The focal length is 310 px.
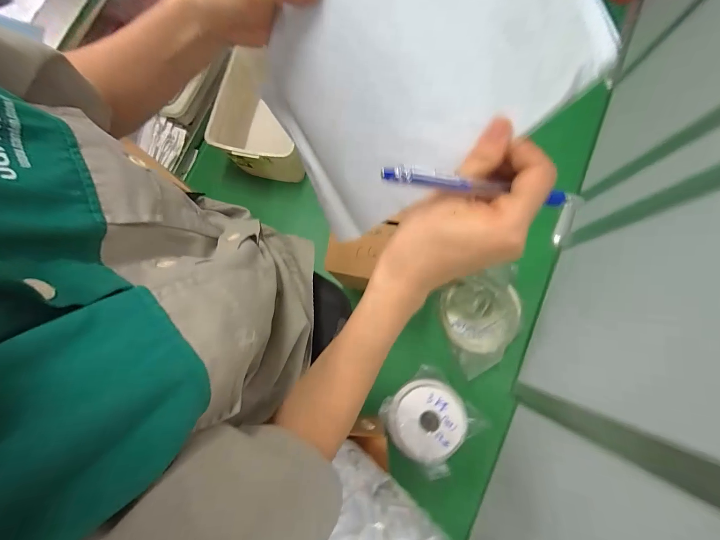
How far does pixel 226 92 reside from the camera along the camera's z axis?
1.396 m

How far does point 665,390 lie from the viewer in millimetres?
917

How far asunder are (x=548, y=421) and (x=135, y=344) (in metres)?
1.368

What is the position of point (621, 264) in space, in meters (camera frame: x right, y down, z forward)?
(0.897, -0.020, 1.048)

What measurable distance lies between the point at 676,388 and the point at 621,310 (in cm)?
25.8

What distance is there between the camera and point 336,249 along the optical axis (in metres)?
1.214

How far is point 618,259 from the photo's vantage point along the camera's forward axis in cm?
106.1

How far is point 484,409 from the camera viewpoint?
1.372 m

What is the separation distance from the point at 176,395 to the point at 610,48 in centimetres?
28.4

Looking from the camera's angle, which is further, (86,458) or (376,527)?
(376,527)

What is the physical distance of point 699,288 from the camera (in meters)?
0.888

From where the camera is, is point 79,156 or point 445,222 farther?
point 79,156

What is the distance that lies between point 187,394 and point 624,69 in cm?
249.6

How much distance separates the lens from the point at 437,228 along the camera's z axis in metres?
0.194

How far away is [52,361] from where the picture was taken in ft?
0.498

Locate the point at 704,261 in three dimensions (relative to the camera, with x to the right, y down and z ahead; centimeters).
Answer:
(98.8, -2.5, 87.7)

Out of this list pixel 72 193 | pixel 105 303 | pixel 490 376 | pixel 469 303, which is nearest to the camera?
pixel 105 303

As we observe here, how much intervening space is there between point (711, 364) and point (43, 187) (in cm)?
139.2

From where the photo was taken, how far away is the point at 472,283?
1.256 metres

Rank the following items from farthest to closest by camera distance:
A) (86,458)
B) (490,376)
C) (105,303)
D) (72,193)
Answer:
(490,376) → (72,193) → (105,303) → (86,458)

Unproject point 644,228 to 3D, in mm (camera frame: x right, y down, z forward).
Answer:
(957, -141, 1027)

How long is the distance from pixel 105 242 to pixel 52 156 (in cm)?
6.1

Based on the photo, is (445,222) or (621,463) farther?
(621,463)
